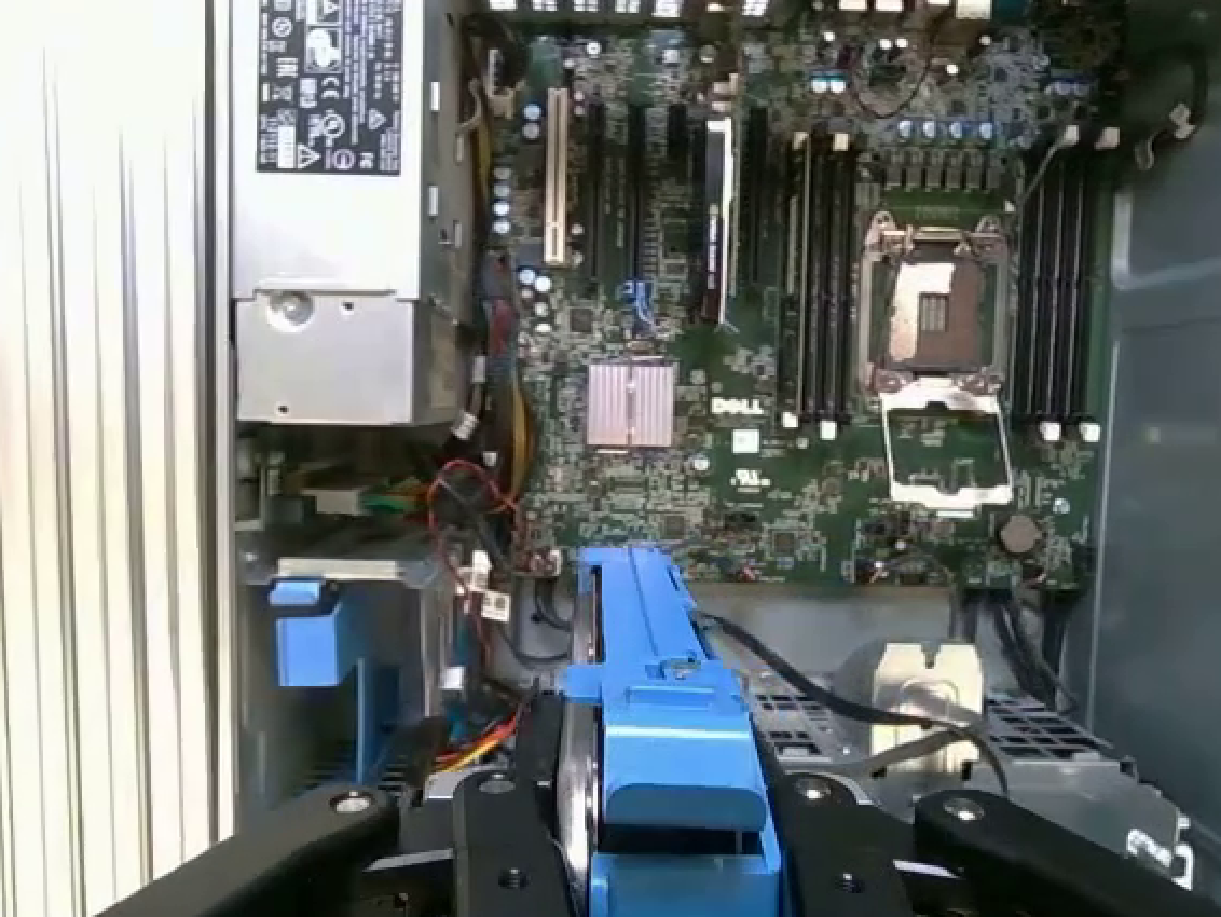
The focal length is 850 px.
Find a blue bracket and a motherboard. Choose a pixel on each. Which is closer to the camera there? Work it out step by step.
Blue bracket: pixel (680, 754), depth ≈ 9.6 cm
Motherboard: pixel (805, 277), depth ≈ 43.6 cm
Comparison: 9.6 < 43.6
Answer: blue bracket
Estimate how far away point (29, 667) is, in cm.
31.1
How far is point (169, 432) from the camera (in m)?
0.301
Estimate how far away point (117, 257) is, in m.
0.299
